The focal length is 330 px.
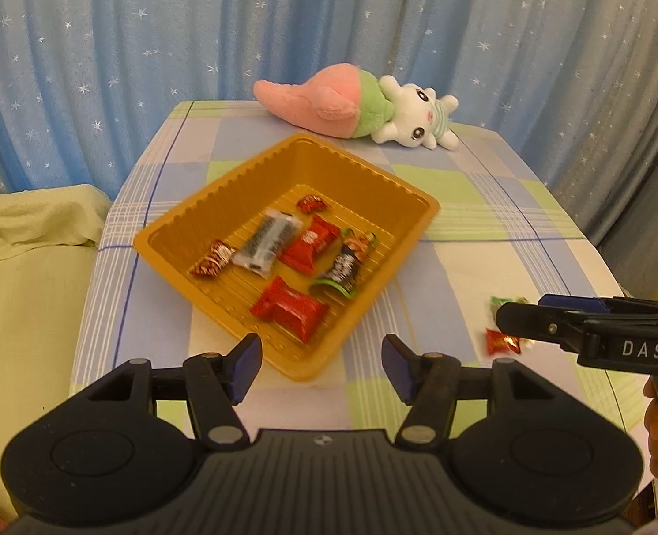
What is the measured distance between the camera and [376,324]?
333 mm

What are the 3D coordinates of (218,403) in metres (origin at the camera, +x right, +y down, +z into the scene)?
(-0.027, 0.033, 0.072)

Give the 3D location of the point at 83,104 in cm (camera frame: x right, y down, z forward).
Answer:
(-60.0, -39.5, 56.5)

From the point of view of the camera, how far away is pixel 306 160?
42.6cm

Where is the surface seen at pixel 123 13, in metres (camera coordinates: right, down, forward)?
(-0.443, -0.549, 0.443)

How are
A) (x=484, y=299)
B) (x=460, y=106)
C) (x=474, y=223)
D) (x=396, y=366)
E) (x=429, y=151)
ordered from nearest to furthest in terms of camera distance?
(x=396, y=366), (x=484, y=299), (x=474, y=223), (x=429, y=151), (x=460, y=106)

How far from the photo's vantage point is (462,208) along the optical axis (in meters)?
0.482

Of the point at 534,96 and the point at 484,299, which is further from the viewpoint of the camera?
the point at 534,96

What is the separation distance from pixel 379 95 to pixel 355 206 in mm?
228

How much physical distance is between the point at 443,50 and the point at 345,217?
23.60 inches

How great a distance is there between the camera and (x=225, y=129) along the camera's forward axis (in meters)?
0.541

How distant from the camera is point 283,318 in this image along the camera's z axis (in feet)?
0.978

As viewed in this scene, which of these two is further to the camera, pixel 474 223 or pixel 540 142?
pixel 540 142

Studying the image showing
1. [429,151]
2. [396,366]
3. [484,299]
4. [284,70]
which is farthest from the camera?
[284,70]

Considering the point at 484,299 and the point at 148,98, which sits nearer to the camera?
the point at 484,299

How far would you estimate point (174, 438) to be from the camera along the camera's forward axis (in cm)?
5.5

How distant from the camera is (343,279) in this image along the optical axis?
12.62 inches

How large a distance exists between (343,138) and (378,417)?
1.538 feet

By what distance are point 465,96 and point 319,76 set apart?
44.4cm

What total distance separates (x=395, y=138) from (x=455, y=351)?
0.395m

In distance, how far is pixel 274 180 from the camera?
0.403 m

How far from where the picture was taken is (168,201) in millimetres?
397

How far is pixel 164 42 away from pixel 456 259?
723 mm
